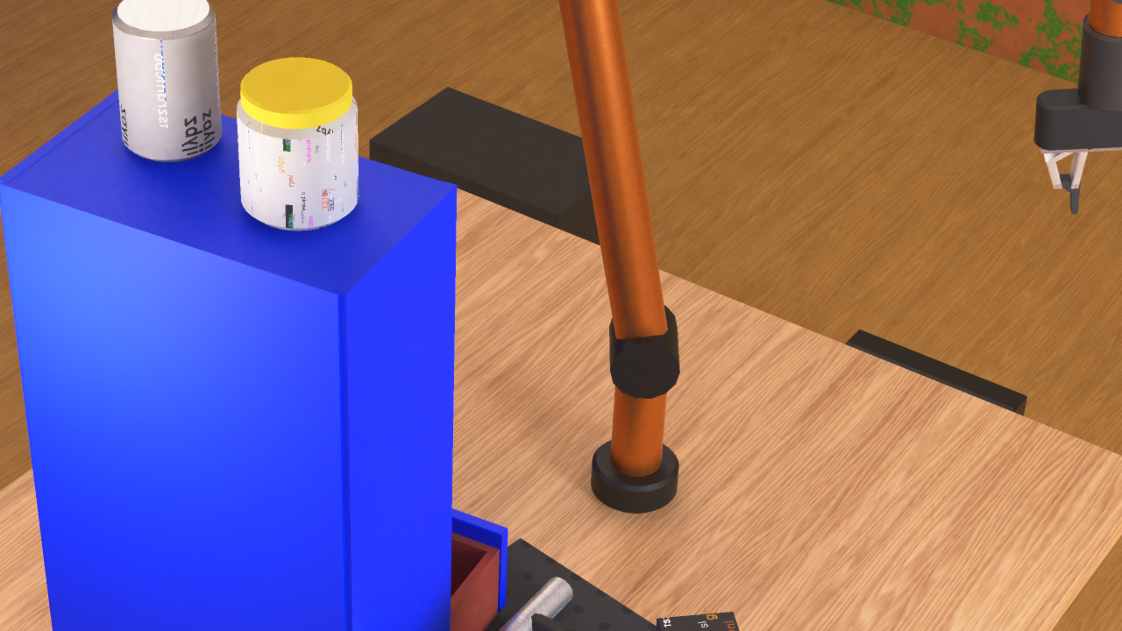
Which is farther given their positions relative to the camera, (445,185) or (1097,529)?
(1097,529)

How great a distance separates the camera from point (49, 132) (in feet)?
15.001

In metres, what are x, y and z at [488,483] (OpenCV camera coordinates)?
(-0.071, 0.166, 2.272)

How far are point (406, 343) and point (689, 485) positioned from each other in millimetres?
651

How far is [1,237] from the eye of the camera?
426.7 centimetres

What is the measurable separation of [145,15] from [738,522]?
2.811ft

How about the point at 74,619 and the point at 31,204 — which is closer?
the point at 31,204

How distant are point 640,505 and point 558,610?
170mm

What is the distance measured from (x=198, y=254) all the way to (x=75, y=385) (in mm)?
201

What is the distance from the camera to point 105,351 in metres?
1.716

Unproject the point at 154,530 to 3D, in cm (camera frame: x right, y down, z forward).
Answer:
(-31.8, 16.9, 180.1)

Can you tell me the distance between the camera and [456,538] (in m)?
2.069

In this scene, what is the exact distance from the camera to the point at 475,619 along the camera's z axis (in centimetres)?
205.6

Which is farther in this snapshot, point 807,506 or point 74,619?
point 807,506

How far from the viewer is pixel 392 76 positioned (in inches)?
189.22

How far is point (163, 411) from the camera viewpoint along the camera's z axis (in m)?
1.722

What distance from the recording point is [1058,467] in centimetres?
232.8

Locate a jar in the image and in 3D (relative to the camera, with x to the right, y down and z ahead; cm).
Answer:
(298,144), at (-18.2, -11.8, 158.9)
